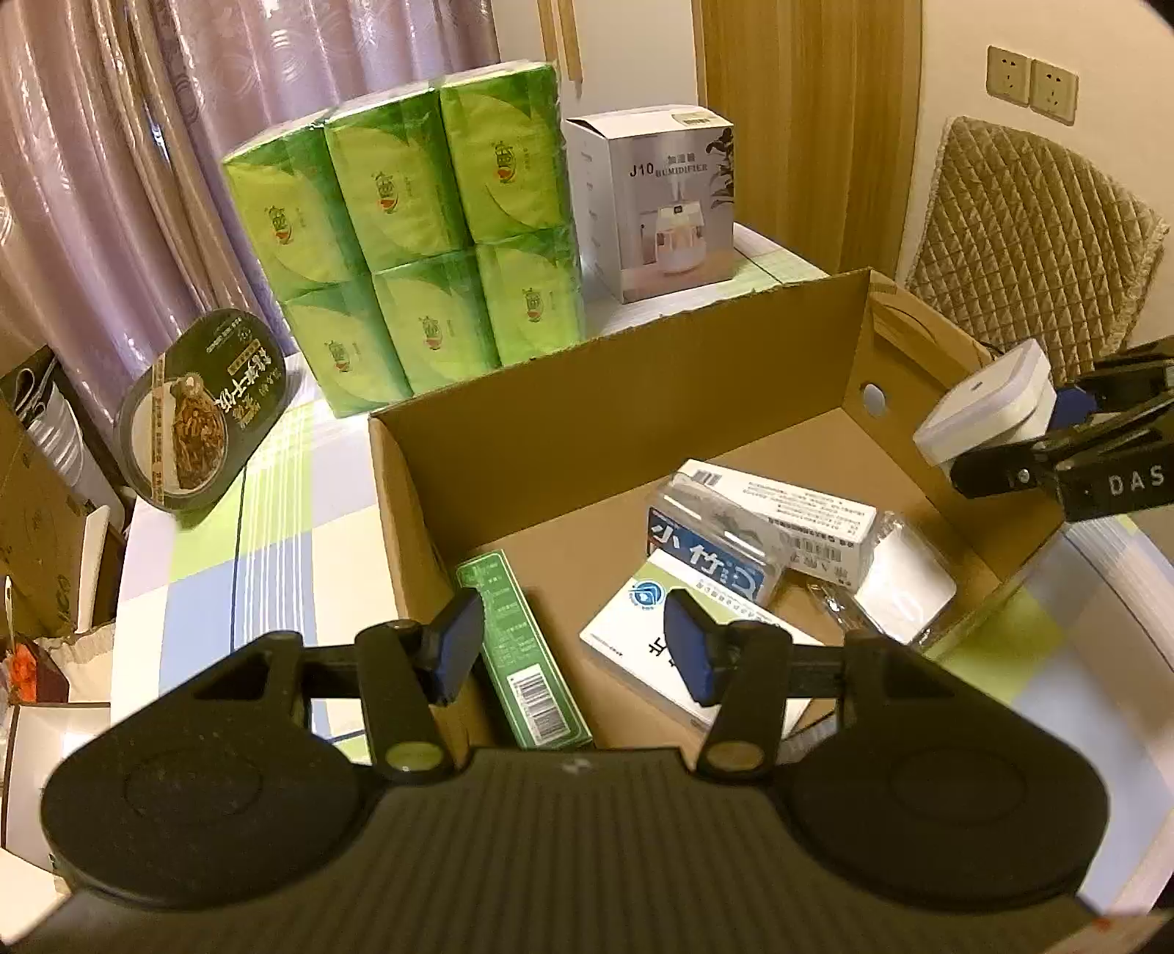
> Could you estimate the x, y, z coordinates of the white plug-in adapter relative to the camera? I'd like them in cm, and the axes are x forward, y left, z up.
(16.4, -15.3, 2.2)
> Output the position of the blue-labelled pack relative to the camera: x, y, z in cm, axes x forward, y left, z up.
(27.9, -6.8, -3.8)
